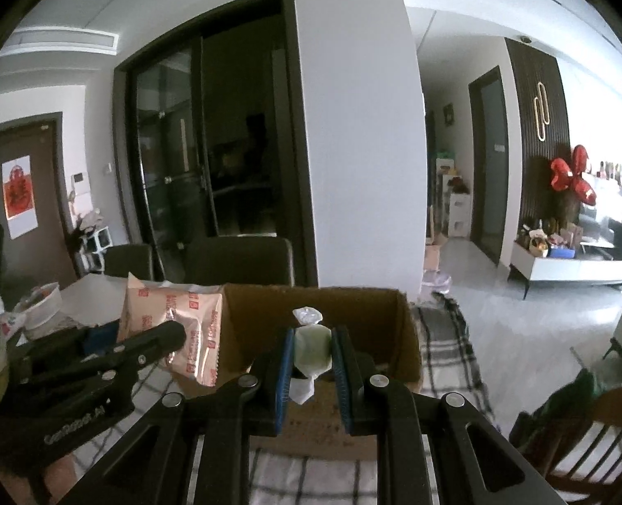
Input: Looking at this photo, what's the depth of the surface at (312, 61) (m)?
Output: Roughly 1.023 m
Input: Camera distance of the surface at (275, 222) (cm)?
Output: Roughly 159.1 cm
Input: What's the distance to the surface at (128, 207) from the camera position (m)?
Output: Roughly 1.631 m
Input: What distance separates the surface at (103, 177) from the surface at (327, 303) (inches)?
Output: Roughly 89.7 in
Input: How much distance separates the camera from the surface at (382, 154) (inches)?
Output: Roughly 44.8 in
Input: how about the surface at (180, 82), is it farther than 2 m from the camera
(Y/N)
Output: N
